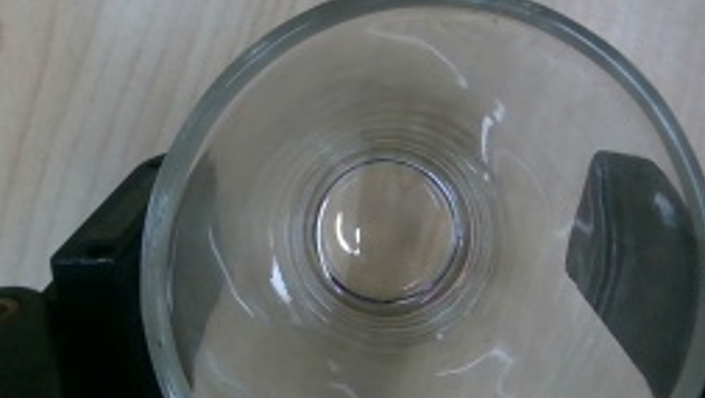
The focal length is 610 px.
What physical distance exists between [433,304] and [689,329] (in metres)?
0.097

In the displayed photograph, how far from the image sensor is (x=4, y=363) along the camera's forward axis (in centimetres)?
6.0

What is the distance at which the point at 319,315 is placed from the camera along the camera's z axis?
169 millimetres

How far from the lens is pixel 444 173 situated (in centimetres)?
16.1

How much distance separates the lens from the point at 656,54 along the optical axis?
6.84 inches

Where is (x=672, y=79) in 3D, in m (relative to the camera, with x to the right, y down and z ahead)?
(0.093, -0.035, 0.174)

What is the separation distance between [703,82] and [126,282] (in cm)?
16.9

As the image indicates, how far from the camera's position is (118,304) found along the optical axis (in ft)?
0.235

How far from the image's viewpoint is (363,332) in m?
0.168

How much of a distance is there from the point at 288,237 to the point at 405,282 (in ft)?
0.114

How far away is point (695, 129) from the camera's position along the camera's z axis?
0.570 feet

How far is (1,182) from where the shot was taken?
0.572 ft

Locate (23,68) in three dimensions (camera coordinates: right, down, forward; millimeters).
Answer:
(-97, -39, 174)

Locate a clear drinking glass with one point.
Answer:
[424,254]

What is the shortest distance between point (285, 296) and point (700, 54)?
0.453ft
